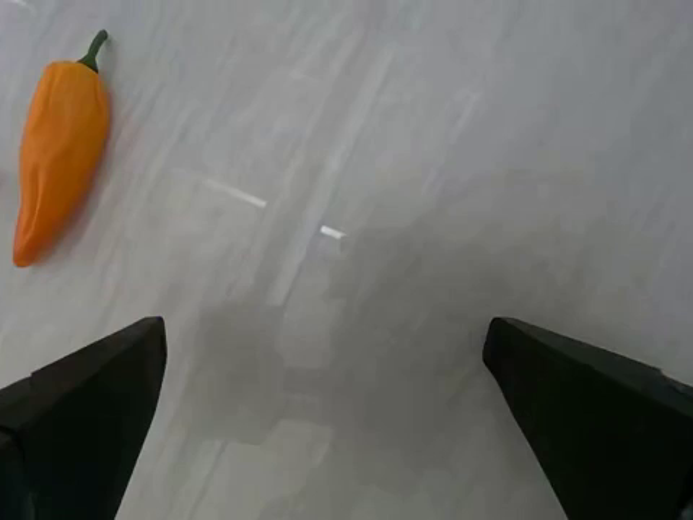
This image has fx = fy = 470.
If you stretched a string from the orange pepper at [67, 129] straight to the green stem at [88, 59], how long would it be, in inches? approx. 0.8 inches
Compute the real length of the orange pepper at [67, 129]. (in inches) approx. 2.3 inches
